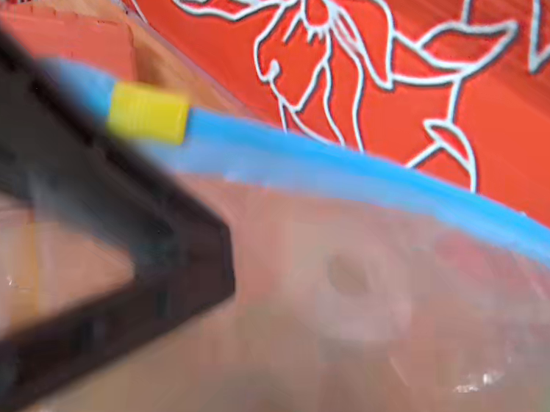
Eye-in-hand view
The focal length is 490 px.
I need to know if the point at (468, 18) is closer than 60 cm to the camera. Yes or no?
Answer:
yes
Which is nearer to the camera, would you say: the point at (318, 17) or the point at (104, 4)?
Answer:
point at (318, 17)
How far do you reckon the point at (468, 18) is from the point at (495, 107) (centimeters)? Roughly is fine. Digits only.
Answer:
7
